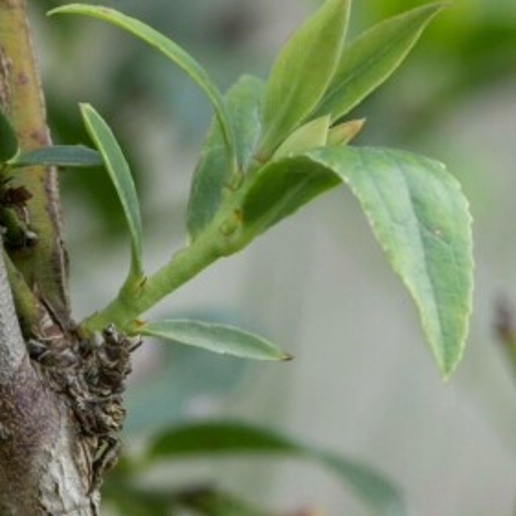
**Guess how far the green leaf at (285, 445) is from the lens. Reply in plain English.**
9.0 inches.

